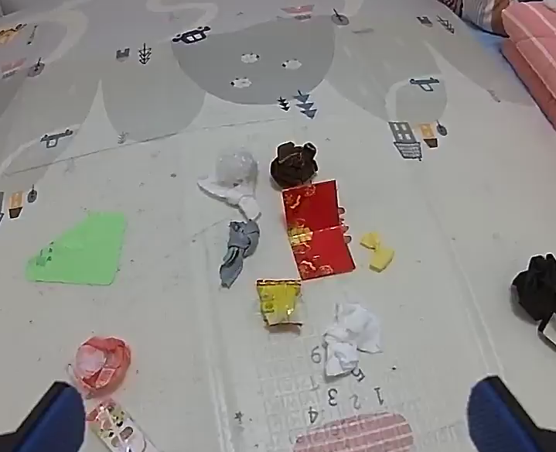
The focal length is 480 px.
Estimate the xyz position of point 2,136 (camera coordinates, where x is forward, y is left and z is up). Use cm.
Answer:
(94.1, 62.5, 21.2)

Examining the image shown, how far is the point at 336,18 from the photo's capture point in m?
1.18

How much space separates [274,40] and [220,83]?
21.2 centimetres

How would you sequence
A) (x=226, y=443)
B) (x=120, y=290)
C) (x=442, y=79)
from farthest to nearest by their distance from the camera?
(x=442, y=79), (x=120, y=290), (x=226, y=443)

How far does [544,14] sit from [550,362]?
81.3 cm

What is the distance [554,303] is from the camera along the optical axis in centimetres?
64.2

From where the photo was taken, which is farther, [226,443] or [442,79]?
[442,79]

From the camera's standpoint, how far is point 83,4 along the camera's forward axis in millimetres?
1304

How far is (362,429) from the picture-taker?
23.43 inches

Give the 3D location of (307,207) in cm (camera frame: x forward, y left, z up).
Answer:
(75.8, -4.7, 3.0)

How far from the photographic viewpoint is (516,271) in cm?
73.3

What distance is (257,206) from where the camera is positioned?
792 mm

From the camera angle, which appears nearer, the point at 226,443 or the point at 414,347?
the point at 226,443

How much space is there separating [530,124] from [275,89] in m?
0.57

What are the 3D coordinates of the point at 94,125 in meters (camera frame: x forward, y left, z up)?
(0.938, 0.385, 0.215)

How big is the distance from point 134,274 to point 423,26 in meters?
0.99

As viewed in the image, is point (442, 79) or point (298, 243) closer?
point (298, 243)

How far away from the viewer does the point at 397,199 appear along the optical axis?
816 mm

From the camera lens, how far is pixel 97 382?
59.5 centimetres

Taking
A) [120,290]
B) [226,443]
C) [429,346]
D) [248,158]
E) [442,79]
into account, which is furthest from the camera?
[442,79]

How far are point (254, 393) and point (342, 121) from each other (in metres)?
0.55

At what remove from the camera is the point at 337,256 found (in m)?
0.75

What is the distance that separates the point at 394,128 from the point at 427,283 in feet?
1.12
